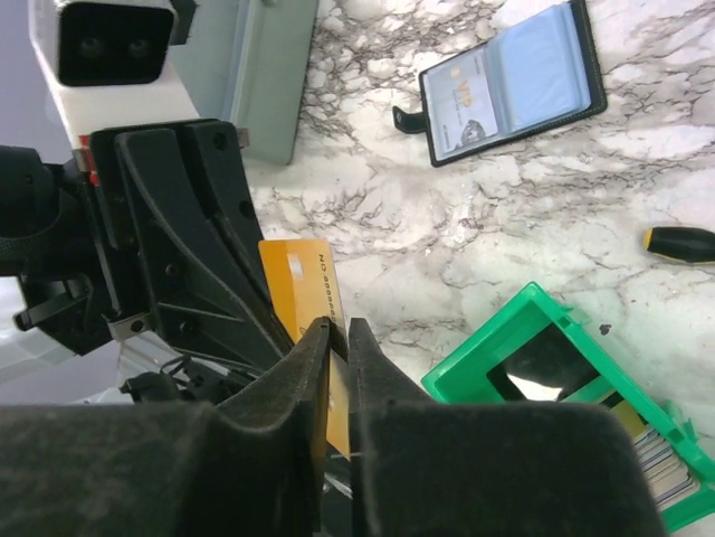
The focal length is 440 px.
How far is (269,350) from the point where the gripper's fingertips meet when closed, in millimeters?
44

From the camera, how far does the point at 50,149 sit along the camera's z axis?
62.5 cm

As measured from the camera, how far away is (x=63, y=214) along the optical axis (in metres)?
0.229

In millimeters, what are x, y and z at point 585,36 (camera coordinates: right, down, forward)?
(187, -196, 360)

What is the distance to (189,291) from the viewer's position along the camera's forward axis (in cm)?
20.5

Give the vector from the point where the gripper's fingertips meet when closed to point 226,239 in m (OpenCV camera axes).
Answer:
(-0.053, -0.033, 0.042)

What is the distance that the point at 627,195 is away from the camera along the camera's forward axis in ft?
1.133

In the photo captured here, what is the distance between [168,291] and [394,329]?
0.955ft

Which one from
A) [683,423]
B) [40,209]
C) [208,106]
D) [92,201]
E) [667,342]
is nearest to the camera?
[92,201]

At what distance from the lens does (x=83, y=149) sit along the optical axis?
17.4cm

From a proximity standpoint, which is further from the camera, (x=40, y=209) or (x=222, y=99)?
(x=222, y=99)

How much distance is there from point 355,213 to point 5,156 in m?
0.330

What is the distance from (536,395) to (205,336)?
0.949ft

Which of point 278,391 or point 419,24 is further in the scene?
point 419,24

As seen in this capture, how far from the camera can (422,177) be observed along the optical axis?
0.449m

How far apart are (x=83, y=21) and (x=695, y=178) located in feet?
1.265

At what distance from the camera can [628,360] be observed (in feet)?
1.113

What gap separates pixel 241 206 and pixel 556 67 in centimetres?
31.1

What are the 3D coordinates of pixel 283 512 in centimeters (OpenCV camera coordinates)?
(-1.2, 3.6, 6.5)

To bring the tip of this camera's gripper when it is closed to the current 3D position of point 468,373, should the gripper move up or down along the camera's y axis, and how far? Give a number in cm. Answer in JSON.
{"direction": "down", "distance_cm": 6.5}

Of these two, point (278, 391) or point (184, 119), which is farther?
point (184, 119)

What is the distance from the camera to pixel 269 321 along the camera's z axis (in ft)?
0.586

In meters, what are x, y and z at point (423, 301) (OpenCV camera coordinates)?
(0.063, 0.030, 0.442)

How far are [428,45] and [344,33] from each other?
120mm

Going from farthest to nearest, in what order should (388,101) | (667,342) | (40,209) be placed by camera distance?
(388,101)
(667,342)
(40,209)

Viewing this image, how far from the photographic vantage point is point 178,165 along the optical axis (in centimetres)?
18.2

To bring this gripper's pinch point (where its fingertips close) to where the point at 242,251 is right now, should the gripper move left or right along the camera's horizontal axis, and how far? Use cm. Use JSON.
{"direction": "left", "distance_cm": 4.5}
